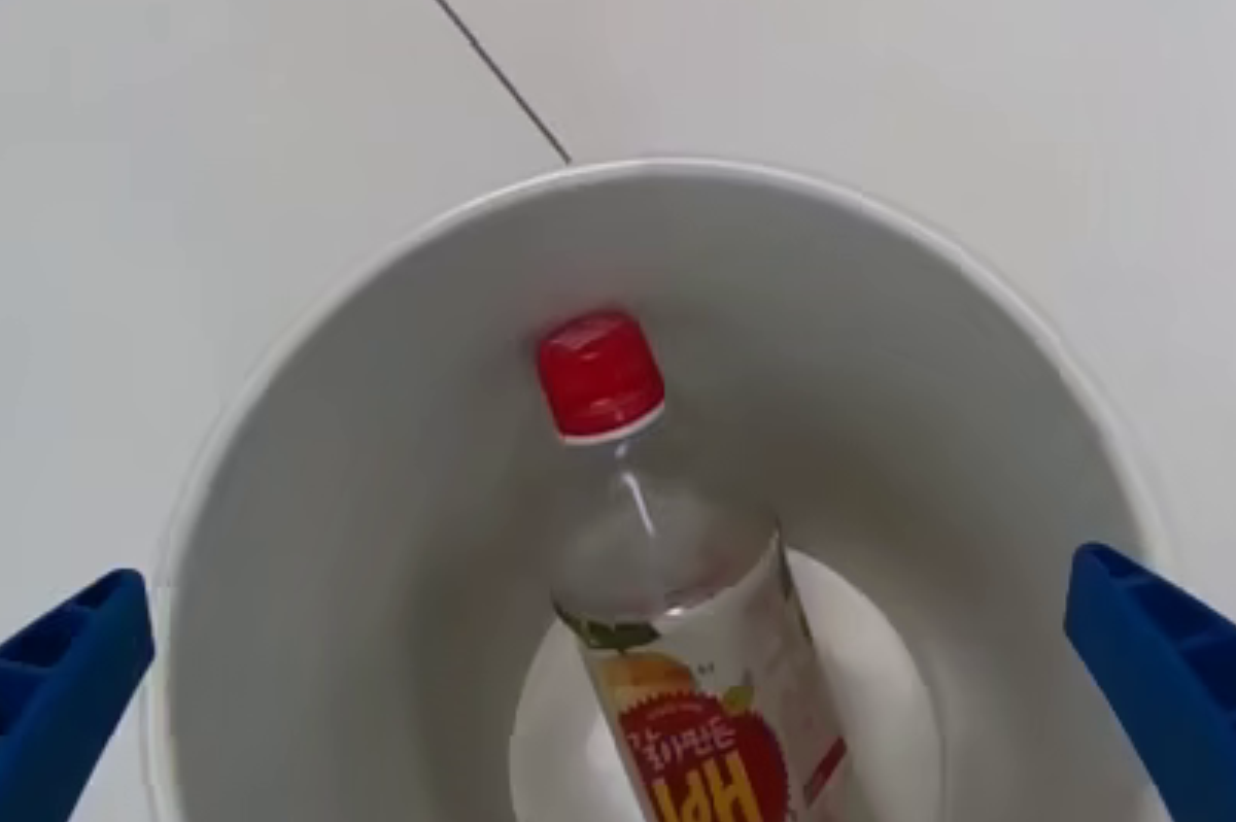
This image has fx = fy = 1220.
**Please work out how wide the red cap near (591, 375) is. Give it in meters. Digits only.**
0.030

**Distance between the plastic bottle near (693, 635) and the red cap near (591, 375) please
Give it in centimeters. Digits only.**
7.2

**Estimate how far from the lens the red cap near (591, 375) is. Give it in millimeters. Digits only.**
317

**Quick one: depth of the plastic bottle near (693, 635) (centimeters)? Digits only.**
31.2

